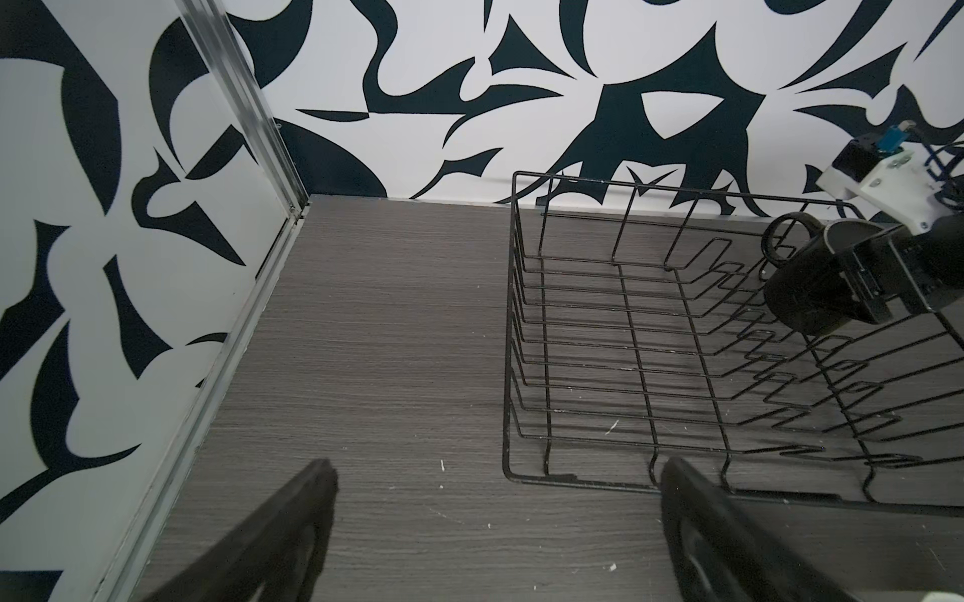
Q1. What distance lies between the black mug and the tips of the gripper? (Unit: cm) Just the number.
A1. 36.1

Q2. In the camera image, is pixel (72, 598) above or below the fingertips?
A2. below

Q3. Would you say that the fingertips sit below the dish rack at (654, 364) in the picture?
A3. yes

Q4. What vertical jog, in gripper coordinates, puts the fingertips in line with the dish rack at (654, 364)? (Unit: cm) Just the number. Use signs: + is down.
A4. 17.4

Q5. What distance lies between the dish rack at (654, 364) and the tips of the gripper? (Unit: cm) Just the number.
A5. 37.5

